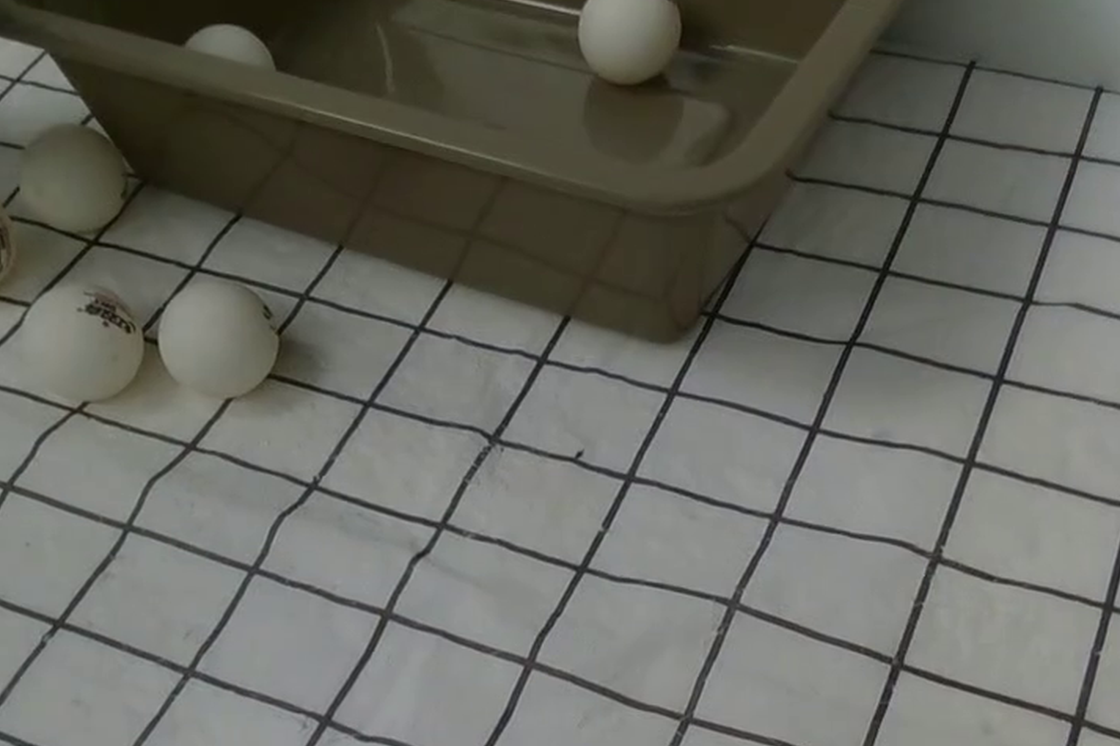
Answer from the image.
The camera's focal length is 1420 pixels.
Q: Does the ball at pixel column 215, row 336 measure under 3 cm across? Answer in JSON.
A: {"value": false}
Q: Does the ball need to be pushed right or left to be horizontally centred in the photo? Answer in JSON.
A: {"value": "right"}
